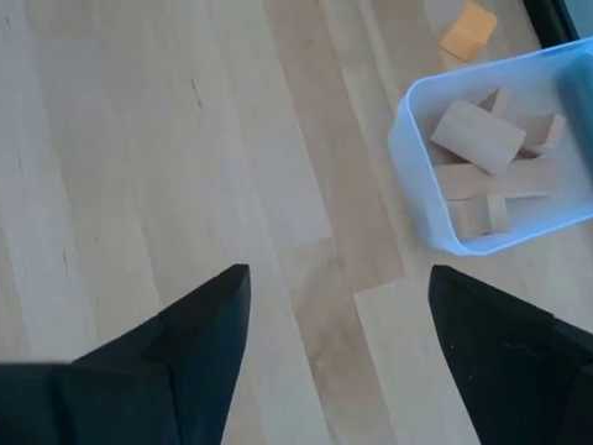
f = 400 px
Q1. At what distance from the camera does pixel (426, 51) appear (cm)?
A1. 35.5cm

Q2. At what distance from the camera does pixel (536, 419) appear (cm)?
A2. 6.6cm

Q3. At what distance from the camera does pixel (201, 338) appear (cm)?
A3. 7.2cm

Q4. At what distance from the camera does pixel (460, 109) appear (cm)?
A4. 31.2cm

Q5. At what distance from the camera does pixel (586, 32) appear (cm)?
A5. 36.4cm

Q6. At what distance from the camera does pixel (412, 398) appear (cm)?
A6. 30.6cm

